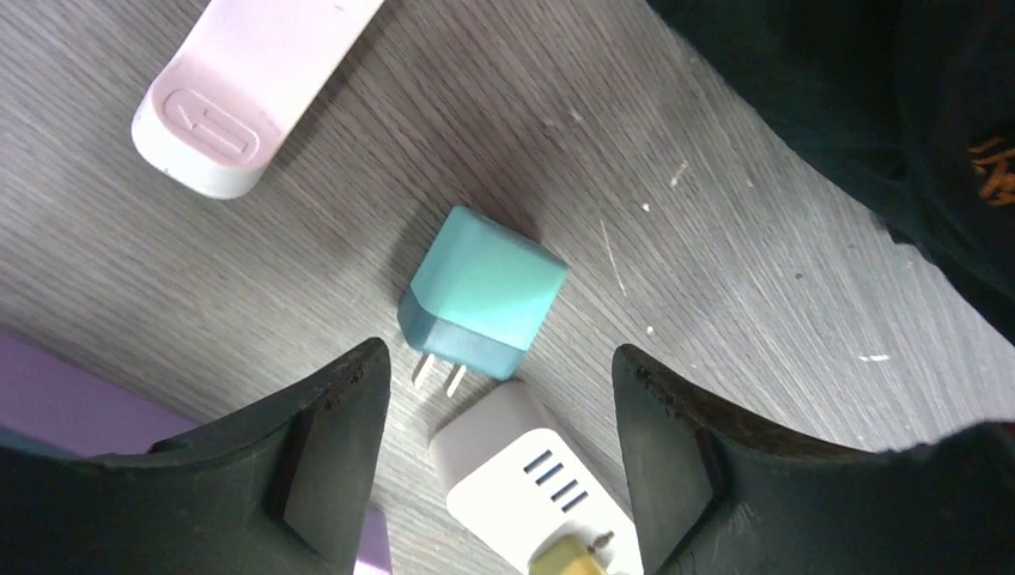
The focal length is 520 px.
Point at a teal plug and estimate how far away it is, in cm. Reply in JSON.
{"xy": [487, 280], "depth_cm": 16.0}
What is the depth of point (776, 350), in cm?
25.8
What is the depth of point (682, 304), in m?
0.227
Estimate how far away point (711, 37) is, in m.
0.172
